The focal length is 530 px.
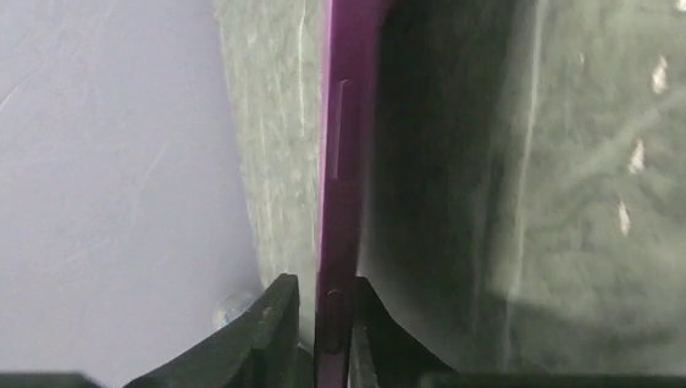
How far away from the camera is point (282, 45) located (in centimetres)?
23.3

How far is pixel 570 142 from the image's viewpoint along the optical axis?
7.8 centimetres

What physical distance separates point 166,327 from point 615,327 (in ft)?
1.527

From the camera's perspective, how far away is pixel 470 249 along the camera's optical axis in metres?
0.111

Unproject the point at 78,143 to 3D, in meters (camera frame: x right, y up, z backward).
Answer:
(-0.221, 0.042, -0.444)

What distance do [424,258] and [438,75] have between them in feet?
0.153

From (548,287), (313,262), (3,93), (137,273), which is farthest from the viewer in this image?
(137,273)

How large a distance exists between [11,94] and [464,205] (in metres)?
0.436

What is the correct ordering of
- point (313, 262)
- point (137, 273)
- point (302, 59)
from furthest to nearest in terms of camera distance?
point (137, 273), point (313, 262), point (302, 59)

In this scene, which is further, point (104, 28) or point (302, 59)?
point (104, 28)

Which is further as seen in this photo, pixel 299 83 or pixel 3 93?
pixel 3 93

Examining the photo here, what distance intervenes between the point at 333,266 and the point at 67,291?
1.384ft

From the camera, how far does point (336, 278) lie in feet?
0.363

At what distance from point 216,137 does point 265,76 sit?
0.211 m

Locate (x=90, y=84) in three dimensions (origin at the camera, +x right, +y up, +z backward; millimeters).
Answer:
(-209, 90, -442)

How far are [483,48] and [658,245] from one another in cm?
4.6

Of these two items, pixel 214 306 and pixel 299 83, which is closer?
pixel 299 83

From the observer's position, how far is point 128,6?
1.460 ft

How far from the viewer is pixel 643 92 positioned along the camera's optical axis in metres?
0.065

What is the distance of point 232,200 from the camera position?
0.489 meters

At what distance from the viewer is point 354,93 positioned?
93 mm

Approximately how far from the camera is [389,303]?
164 mm

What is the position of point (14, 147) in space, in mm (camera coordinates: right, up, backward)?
(-267, 38, -429)
